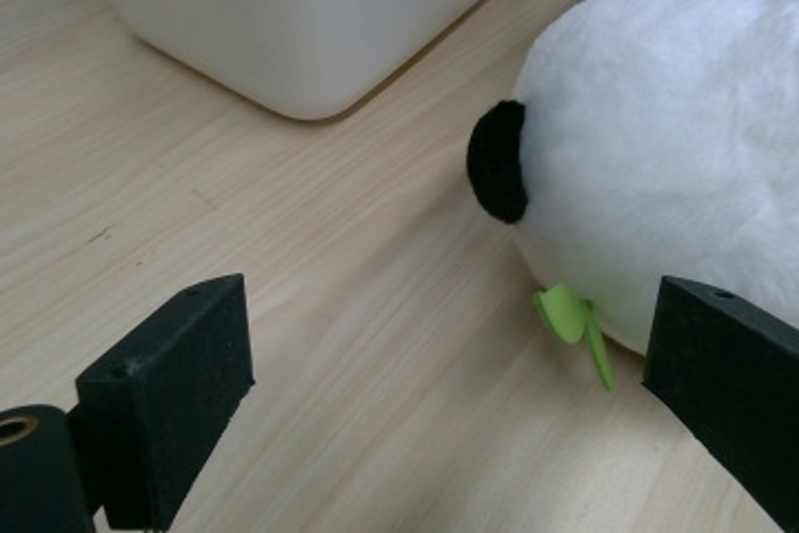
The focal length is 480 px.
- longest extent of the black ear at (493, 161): 4 centimetres
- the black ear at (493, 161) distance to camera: 15 centimetres
